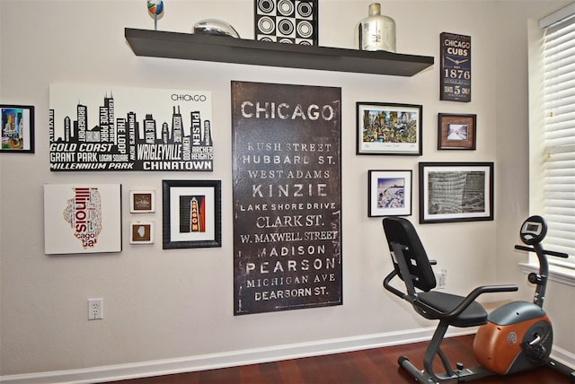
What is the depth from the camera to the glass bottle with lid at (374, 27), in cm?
220.3
